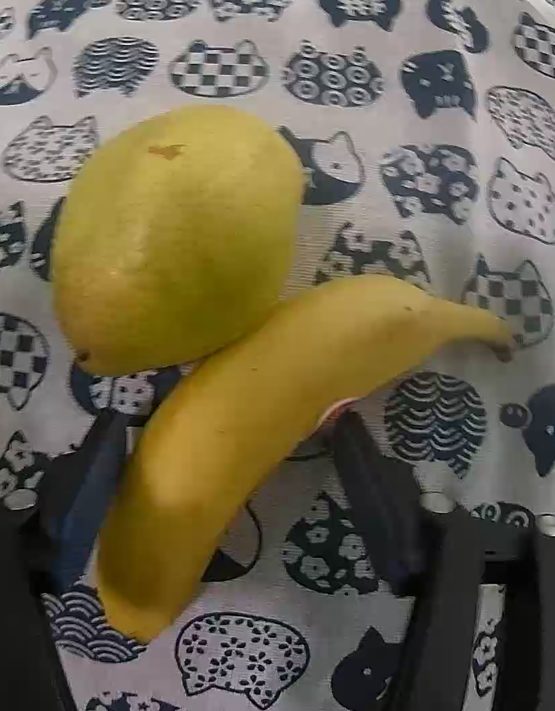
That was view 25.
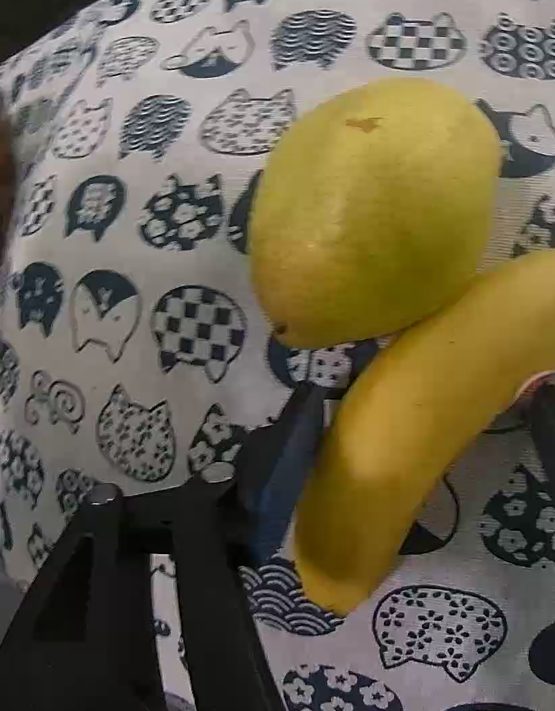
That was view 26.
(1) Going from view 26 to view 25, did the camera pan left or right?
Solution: Right.
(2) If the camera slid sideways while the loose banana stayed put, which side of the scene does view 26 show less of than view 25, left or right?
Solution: Right.
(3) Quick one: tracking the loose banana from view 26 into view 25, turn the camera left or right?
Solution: Left.
